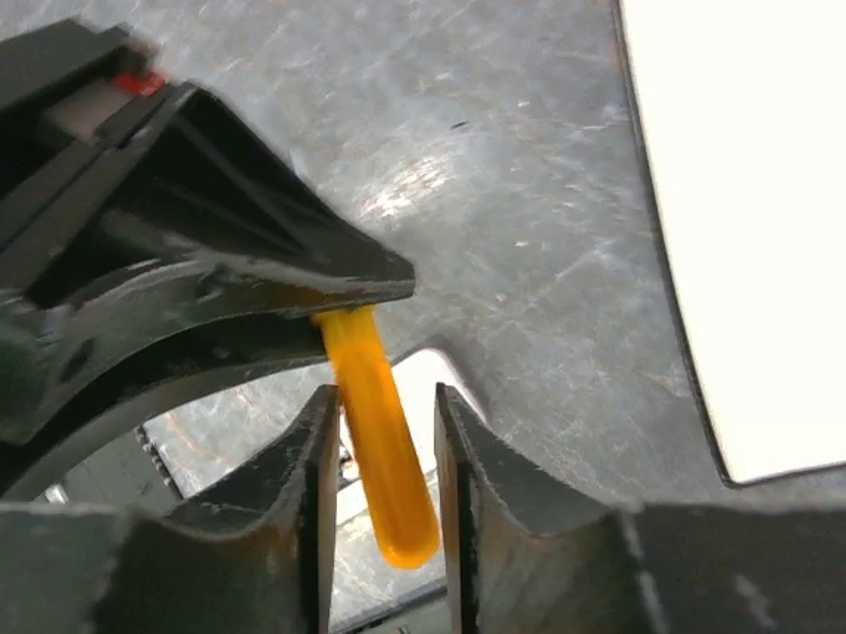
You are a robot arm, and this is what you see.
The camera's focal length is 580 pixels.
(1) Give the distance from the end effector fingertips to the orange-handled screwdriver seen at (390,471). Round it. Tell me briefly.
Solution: About 2 cm.
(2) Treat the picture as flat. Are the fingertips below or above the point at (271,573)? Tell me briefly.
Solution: The fingertips appear above the point at (271,573) in the picture.
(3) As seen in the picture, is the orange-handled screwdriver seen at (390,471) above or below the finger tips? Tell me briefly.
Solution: In the picture, the orange-handled screwdriver seen at (390,471) is below the finger tips.
